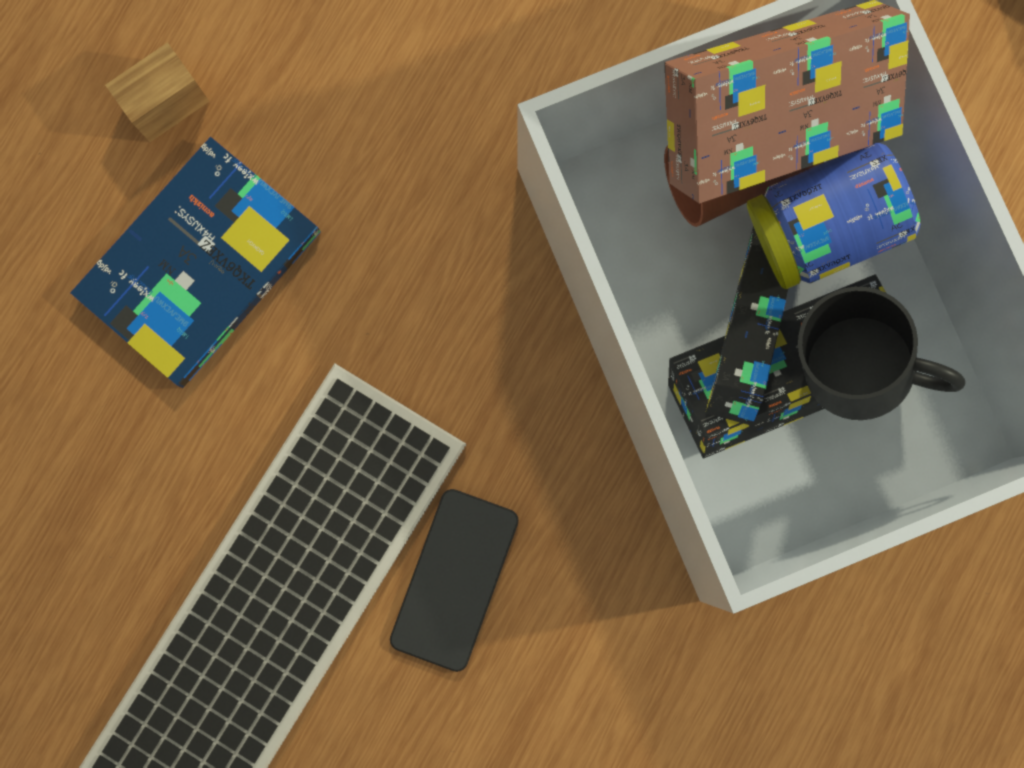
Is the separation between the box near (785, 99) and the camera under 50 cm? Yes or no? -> No.
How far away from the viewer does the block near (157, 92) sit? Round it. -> About 109 cm.
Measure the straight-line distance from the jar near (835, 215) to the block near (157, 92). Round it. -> About 56 cm.
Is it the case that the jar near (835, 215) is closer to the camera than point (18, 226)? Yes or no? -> Yes.
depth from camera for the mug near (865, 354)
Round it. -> About 101 cm.
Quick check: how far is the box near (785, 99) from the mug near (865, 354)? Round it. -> About 21 cm.
